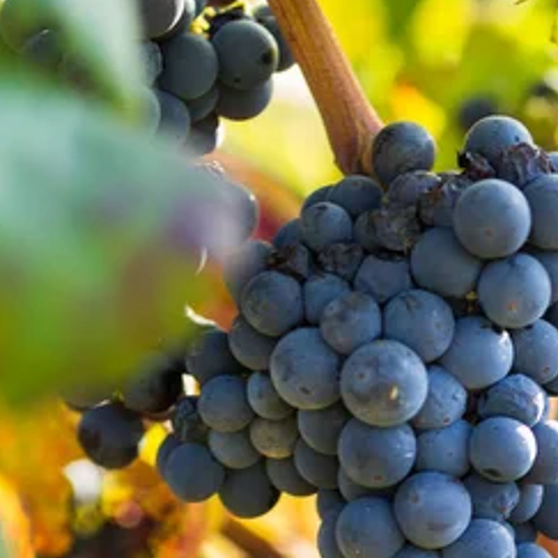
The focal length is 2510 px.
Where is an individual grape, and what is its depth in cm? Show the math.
Pixel: (384, 384)
Endpoints: (341, 377), (425, 389)
Span in the image = √((425 - 341)² + (389 - 377)²) = 85 px
Actual span ≈ 1.5 cm
Distance = focal length × actual span / span in the image = 2510 × 1.5 / 85 = 44.3 cm
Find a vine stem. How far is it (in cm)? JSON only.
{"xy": [292, 5], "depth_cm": 47.3}
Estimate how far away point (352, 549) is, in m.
0.441
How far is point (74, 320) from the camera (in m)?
0.314
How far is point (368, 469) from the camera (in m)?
0.437
